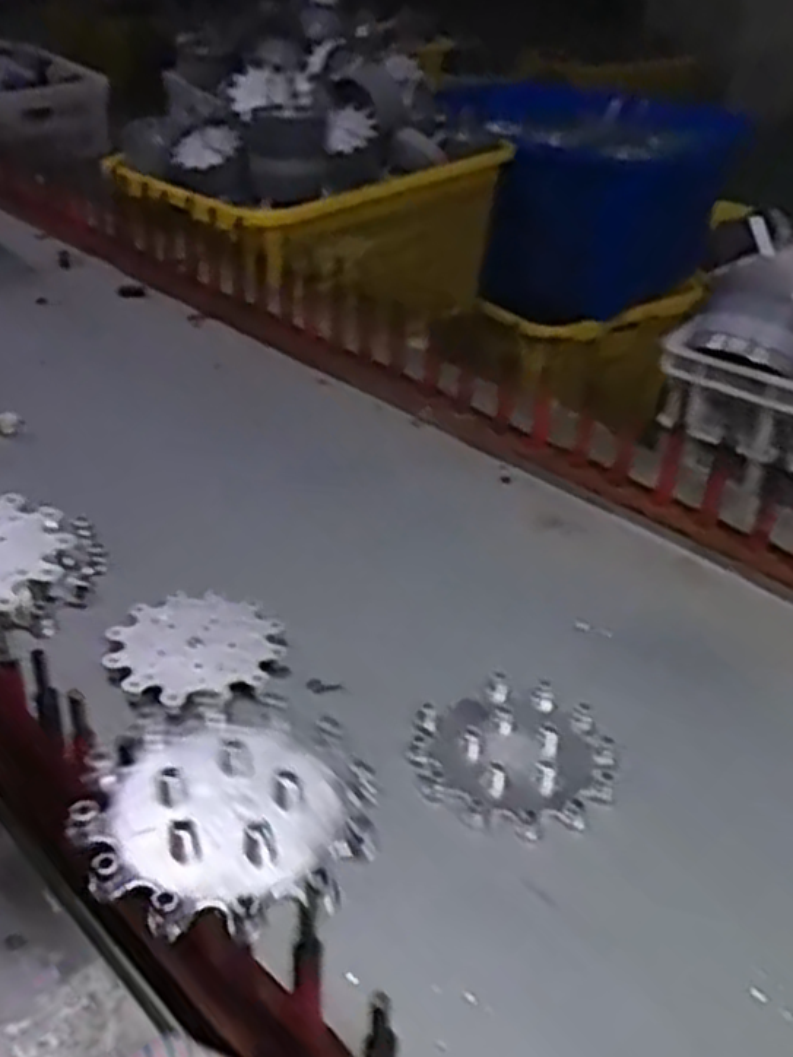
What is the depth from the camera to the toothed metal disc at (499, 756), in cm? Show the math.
Edge pixels: (406, 753), (617, 753)
Real span across the view ≈ 15.6 cm
Span in the image = 617 - 406 = 211 px
Focal length ≈ 1090 px
Depth = focal length × real span / span in the image = 1090 × 15.6 / 211 = 80.6 cm
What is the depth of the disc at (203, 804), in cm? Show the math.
Edge pixels: (67, 822), (373, 822)
Real span across the view ≈ 15.2 cm
Span in the image = 373 - 67 = 306 px
Depth = focal length × real span / span in the image = 1090 × 15.2 / 306 = 54.1 cm
